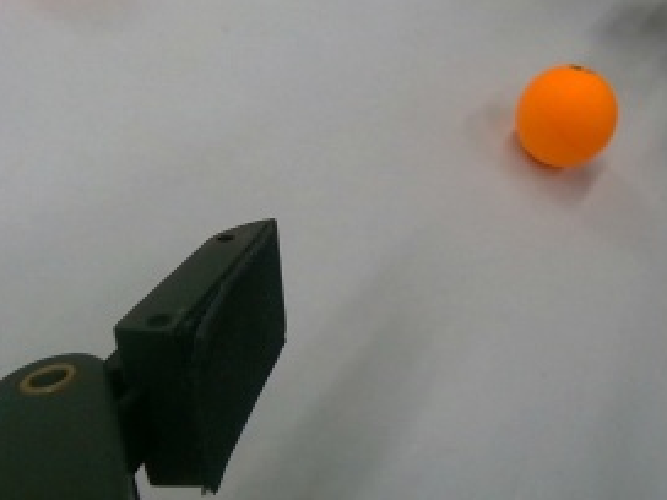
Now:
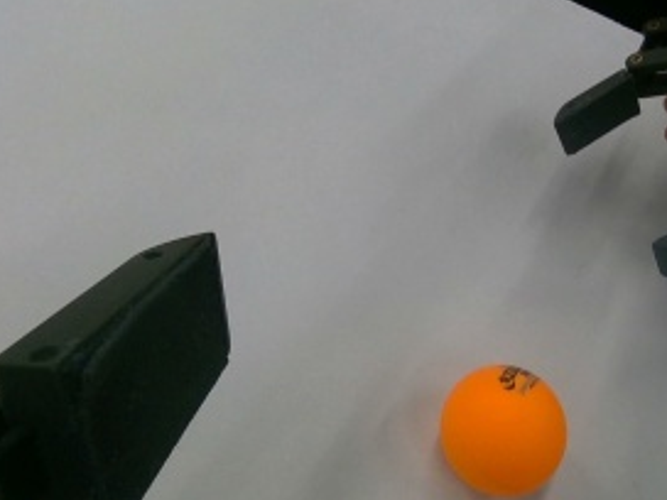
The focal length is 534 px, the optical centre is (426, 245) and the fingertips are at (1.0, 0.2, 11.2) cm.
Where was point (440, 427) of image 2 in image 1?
[516, 118]
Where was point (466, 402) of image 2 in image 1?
[541, 85]
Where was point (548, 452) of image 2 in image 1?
[603, 122]
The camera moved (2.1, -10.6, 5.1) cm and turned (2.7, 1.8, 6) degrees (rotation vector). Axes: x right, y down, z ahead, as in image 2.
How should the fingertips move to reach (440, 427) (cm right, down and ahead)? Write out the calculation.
Same point in image 1: (516, 118)
Lens distortion: small
Corrected for the turn = (516, 118) rotated by (-2.7, -1.8, -6) degrees = (486, 137)
Disparity in y = 137 - 427 = -290 px
Pixels from centre = 137 - 245 = -108 px
Depth = (focal length * move down - pixels from centre * move ahead) / disparity = (534 * (-10.6) - (-108) * 5.1) / (-290) = (-5660.4 - (-550.8)) / (-290) = -5109.6 / (-290) = 17.6 cm
Right of the camera = (x - centre x) * depth / focal length = (440 - 426) * 17.6 / 534 = 0.5 cm
Down from the camera = (y - centre y) * depth / focal length = (427 - 245) * 17.6 / 534 = 6.0 cm
From the fingertips = (right, down, depth) - fingertips = (0.5, 6.0, 17.6) - (1.0, 0.2, 11.2) = (-0.5, 5.8, 6.4) cm
Between the fingers? no
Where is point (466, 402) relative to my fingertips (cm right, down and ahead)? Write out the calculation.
Same point in image 1: (541, 85)
Lens distortion: small
Corrected for the turn = (541, 85) rotated by (-2.7, -1.8, -6) degrees = (507, 103)
Disparity in y = 103 - 402 = -299 px
Pixels from centre = 103 - 245 = -142 px
Depth = (focal length * move down - pixels from centre * move ahead) / disparity = (534 * (-10.6) - (-142) * 5.1) / (-299) = (-5660.4 - (-724.2)) / (-299) = -4936.2 / (-299) = 16.5 cm
Right of the camera = (x - centre x) * depth / focal length = (466 - 426) * 16.5 / 534 = 1.2 cm
Down from the camera = (y - centre y) * depth / focal length = (402 - 245) * 16.5 / 534 = 4.9 cm
From the fingertips = (right, down, depth) - fingertips = (1.2, 4.9, 16.5) - (1.0, 0.2, 11.2) = (0.2, 4.7, 5.3) cm
Between the fingers? no
